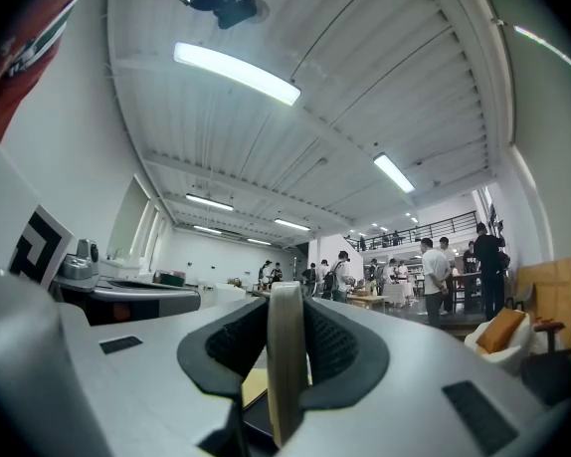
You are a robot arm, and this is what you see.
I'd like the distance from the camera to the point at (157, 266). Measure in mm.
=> 4456 millimetres
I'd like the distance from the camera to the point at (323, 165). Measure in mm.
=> 2654 millimetres
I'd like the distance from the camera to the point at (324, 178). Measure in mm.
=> 3004 millimetres
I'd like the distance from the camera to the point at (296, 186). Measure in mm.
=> 3388 millimetres
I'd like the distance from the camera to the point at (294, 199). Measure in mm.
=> 3931 millimetres
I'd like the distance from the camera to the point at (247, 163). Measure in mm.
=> 2797 millimetres
